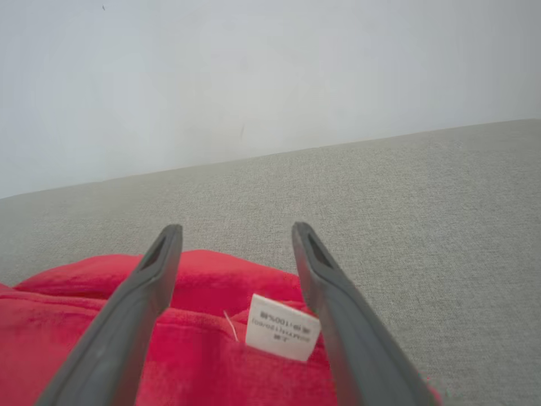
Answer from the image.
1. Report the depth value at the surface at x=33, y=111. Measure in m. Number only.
0.575
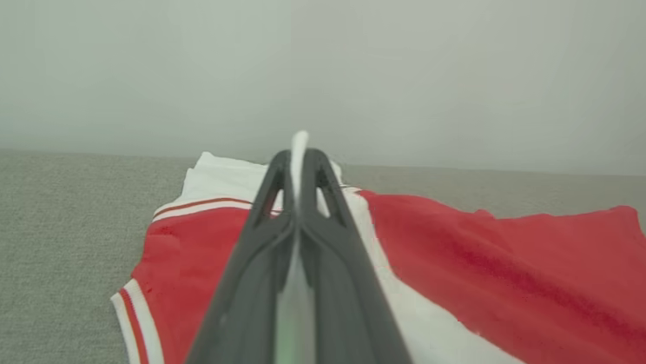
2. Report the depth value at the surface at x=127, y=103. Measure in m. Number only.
0.481
